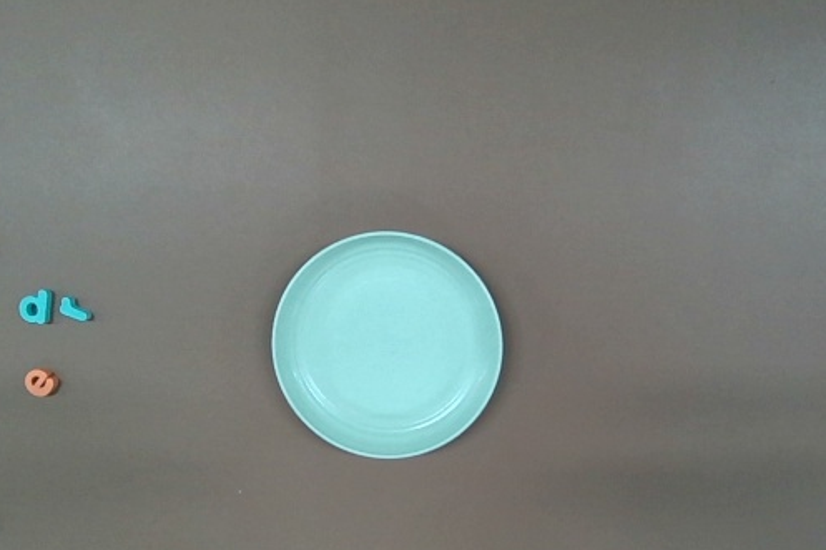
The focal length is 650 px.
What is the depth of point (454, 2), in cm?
52.2
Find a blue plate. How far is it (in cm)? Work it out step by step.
Pixel: (384, 326)
Opposite edges: (273, 344), (502, 344)
Size in the image = 502 - 273 = 229 px
Real size ≈ 19.9 cm
Distance from the camera = focal length * real size / size in the image = 650 * 19.9 / 229 = 56.5 cm
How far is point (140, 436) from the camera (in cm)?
60.4
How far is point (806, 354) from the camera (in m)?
0.568
